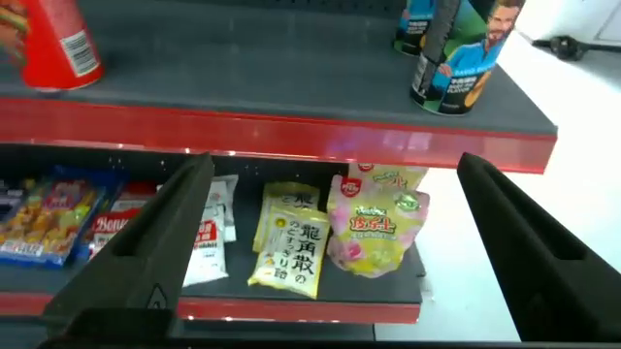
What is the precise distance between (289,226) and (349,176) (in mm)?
202

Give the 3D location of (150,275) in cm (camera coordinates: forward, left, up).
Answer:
(7.6, 3.8, -2.4)

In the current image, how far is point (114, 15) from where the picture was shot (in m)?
0.439

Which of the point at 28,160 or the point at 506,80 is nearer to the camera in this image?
the point at 506,80

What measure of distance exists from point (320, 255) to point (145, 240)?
24.37 inches

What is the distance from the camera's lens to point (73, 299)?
6.5cm

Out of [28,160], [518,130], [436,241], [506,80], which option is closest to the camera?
[518,130]

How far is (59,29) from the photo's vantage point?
0.266 meters

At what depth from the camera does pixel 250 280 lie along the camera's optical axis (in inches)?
24.67

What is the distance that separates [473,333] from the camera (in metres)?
1.136

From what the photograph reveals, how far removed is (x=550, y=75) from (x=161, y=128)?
324.3 cm

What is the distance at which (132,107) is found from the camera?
11.52 inches

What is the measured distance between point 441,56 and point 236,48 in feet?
0.791

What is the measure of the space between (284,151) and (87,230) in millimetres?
572

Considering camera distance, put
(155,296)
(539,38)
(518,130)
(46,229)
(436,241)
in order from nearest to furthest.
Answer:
(155,296) < (518,130) < (46,229) < (436,241) < (539,38)

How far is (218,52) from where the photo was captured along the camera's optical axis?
1.251 feet

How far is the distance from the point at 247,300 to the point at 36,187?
0.535 meters

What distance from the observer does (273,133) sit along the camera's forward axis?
0.305 metres

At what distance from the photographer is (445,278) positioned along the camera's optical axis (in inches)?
50.47

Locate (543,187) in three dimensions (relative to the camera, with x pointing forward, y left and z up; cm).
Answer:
(172.1, -125.9, -6.9)

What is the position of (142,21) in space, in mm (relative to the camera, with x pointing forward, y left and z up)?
(432, 230, 209)

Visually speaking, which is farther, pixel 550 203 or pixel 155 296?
pixel 550 203

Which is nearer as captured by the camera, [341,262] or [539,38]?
[341,262]
